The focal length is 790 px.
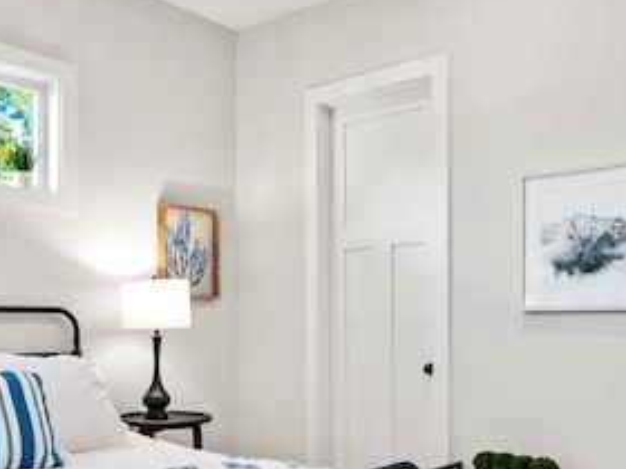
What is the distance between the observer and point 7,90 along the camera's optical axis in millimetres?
3937

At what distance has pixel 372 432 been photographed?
14.1ft

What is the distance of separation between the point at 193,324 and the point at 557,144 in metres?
2.23

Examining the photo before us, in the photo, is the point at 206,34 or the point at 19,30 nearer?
the point at 19,30

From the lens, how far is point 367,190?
4444 mm

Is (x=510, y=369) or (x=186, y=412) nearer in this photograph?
(x=510, y=369)

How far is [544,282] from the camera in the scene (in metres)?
3.56

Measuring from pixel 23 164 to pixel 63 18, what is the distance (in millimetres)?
773

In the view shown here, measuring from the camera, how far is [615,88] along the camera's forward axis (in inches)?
137

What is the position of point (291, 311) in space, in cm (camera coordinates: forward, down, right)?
(457, 46, -12)

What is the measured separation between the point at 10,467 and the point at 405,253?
2317 mm

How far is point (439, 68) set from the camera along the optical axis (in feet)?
13.3

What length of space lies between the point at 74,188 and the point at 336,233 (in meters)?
1.45

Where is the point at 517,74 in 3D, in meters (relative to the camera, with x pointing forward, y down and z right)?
(3.79, -0.73, 0.95)

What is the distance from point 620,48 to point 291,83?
1.89m

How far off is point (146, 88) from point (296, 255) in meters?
1.23

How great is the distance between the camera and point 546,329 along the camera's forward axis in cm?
356

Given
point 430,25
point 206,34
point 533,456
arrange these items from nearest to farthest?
point 533,456
point 430,25
point 206,34

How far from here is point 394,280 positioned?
168 inches

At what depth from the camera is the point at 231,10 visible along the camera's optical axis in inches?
186

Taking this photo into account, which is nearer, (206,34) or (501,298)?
(501,298)

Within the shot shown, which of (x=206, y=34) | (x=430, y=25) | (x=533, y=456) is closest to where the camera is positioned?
(x=533, y=456)

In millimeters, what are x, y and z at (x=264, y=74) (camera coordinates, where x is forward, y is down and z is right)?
(4870, -936, -287)
